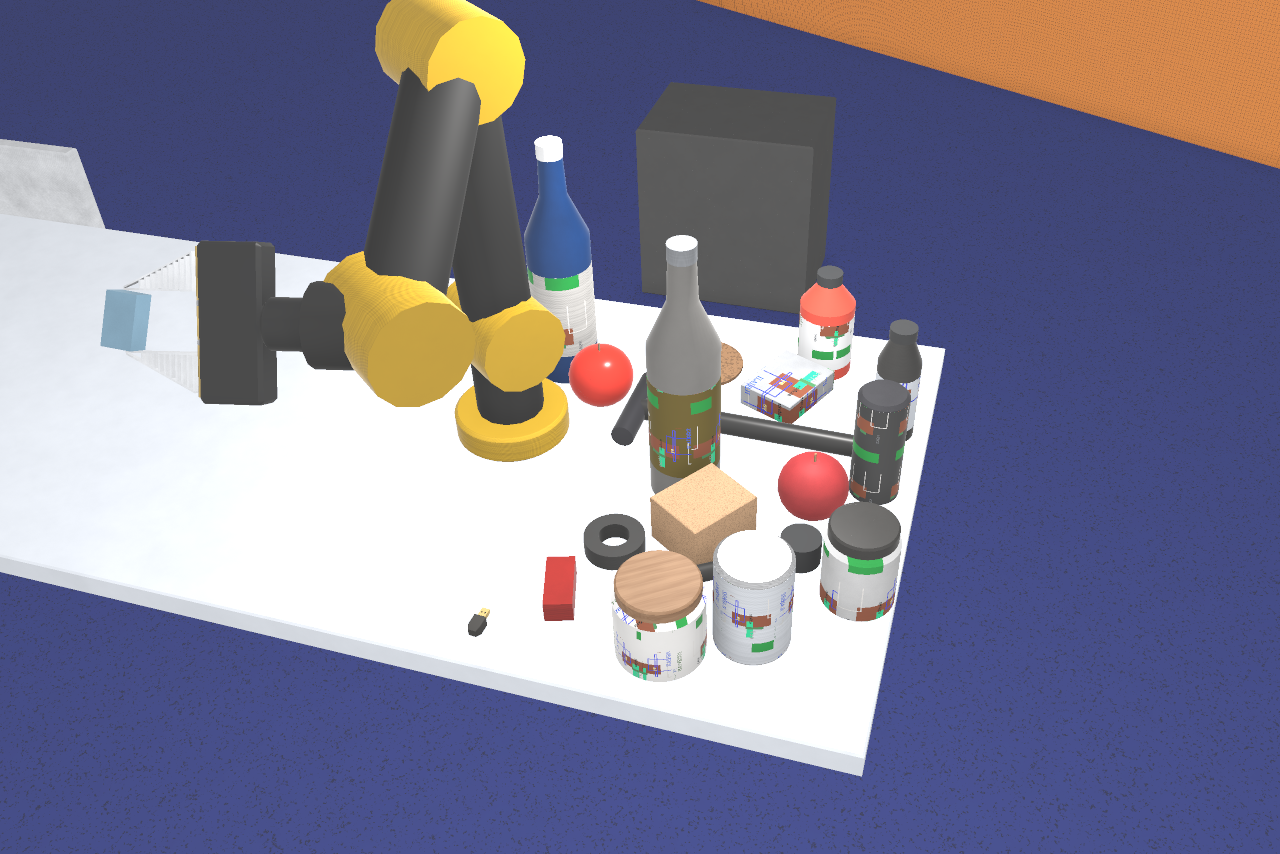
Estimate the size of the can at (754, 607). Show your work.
Real span ≈ 12.5 cm
Endpoints: (754, 530), (754, 664)
Span in pixels = 664 - 530 = 134 px
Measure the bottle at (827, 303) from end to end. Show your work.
Real span ≈ 11.9 cm
Endpoints: (822, 365), (831, 266)
Span in pixels = √((831 - 822)² + (365 - 266)²) = 99 px
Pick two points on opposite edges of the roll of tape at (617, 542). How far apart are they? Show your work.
Real span ≈ 6.2 cm
Endpoints: (584, 542), (645, 542)
Span in pixels = 645 - 584 = 61 px
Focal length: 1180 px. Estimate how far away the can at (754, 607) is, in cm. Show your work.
Distance from the camera = focal length × real span / span in pixels = 1180 × 12.5 / 134 = 110.1 cm
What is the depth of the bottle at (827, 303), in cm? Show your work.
Distance from the camera = focal length × real span / span in pixels = 1180 × 11.9 / 99 = 141.8 cm
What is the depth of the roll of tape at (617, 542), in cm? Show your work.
Distance from the camera = focal length × real span / span in pixels = 1180 × 6.2 / 61 = 119.9 cm
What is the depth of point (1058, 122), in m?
3.743
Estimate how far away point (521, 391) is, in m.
1.311
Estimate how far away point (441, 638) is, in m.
1.138
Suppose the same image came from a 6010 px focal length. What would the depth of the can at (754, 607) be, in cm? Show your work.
Distance from the camera = focal length × real span / span in pixels = 6010 × 12.5 / 134 = 560.6 cm
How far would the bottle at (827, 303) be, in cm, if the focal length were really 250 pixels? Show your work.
Distance from the camera = focal length × real span / span in pixels = 250 × 11.9 / 99 = 30.1 cm
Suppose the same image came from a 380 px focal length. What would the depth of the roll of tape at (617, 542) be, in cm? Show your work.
Distance from the camera = focal length × real span / span in pixels = 380 × 6.2 / 61 = 38.6 cm
